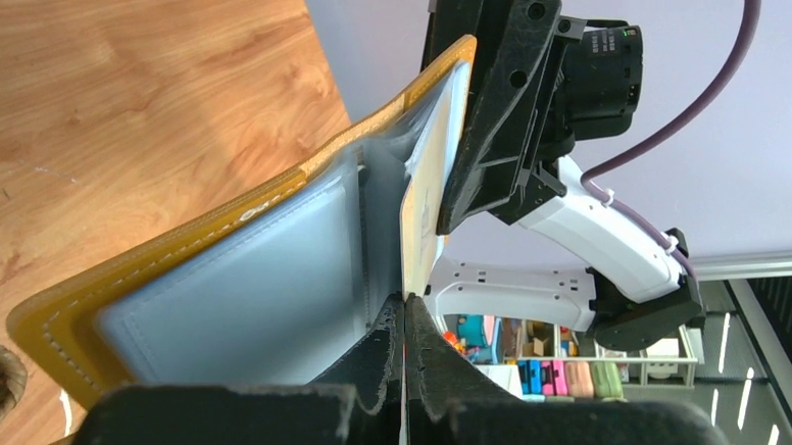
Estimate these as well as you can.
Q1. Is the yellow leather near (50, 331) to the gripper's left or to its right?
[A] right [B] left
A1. [B]

